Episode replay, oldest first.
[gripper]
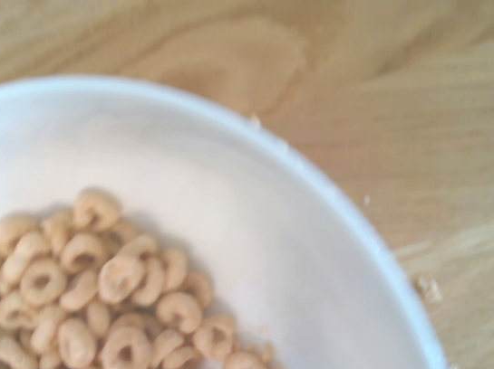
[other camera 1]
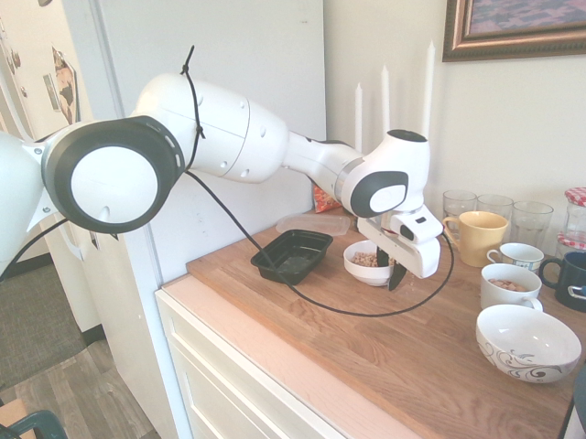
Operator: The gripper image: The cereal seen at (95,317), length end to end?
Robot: 10mm, roughly.
